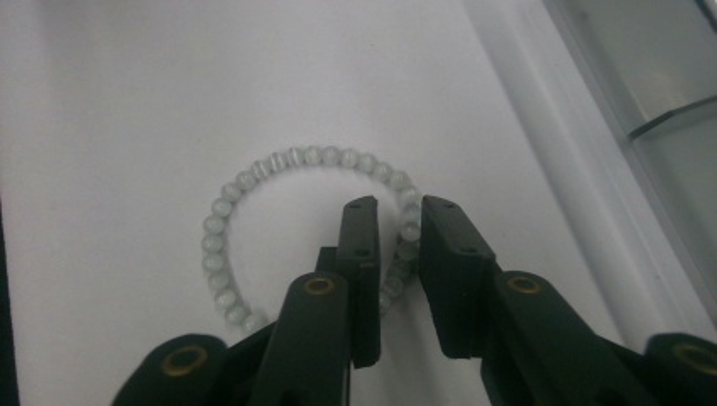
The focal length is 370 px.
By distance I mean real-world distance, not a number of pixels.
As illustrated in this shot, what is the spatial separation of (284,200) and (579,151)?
97 mm

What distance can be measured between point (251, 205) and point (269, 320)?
0.118 feet

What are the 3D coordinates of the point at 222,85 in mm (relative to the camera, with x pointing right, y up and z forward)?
(-47, 41, 127)

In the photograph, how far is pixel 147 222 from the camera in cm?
11.7

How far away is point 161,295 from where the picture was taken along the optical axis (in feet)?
0.367

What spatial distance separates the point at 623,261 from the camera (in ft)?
0.364

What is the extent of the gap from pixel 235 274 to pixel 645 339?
122 mm

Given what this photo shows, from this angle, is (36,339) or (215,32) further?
(215,32)

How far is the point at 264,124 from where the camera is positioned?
12.3cm

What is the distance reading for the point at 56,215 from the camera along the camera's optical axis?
118 millimetres

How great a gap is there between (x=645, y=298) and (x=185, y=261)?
0.140 m

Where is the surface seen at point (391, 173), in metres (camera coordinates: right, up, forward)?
(0.011, 0.009, 0.118)

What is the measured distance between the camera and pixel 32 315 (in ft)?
0.366

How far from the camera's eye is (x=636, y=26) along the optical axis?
127 mm

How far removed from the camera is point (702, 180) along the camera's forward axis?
11.1 centimetres
